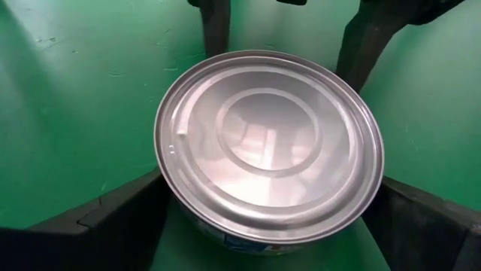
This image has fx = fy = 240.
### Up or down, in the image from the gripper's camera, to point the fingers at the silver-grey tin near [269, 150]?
Camera frame says up.

